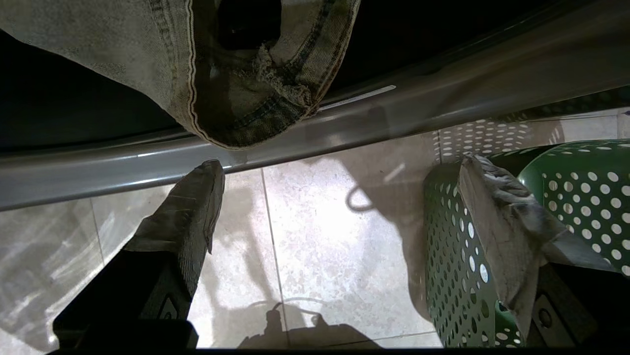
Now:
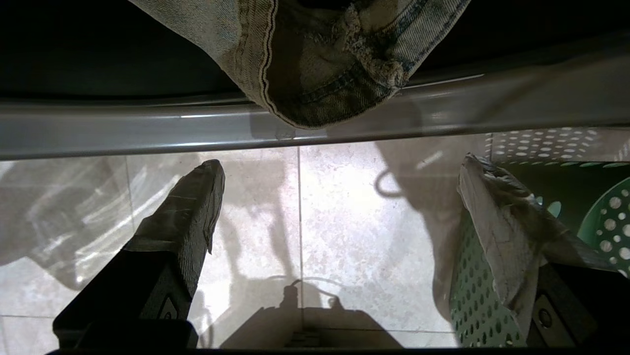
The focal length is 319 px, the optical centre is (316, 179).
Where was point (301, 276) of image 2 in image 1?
[281, 298]
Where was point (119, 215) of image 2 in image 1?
[90, 265]
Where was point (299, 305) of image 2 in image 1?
[283, 329]
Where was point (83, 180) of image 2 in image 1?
[49, 234]
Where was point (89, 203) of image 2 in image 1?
[57, 257]
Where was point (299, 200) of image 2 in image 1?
[269, 224]
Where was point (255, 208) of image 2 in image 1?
[228, 237]
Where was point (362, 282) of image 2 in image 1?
[341, 296]
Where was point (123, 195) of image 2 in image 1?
[92, 243]
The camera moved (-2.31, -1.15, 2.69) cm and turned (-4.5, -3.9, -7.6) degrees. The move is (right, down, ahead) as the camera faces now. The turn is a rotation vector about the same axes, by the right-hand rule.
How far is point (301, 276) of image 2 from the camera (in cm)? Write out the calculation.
In image 1: (281, 298)
Lens distortion: small
Without the rotation = (281, 298) rotated by (4.5, 3.9, 7.6) degrees = (290, 266)
Parallax in x = 290 - 301 = -11 px
Pixels from centre = 290 - 316 = -26 px
Depth = (focal length * move right - pixels from centre * move ahead) / parallax = (319 * (-2.31) - (-26) * 2.69) / (-11) = (-736.89 - (-69.94)) / (-11) = -666.95 / (-11) = 60.6 cm
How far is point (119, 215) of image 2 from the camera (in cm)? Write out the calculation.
In image 1: (90, 265)
Lens distortion: small
Without the rotation = (90, 265) rotated by (4.5, 3.9, 7.6) degrees = (117, 208)
Parallax in y = 208 - 215 = -7 px, too small to triangulate
Estimated depth: about 63.2 cm
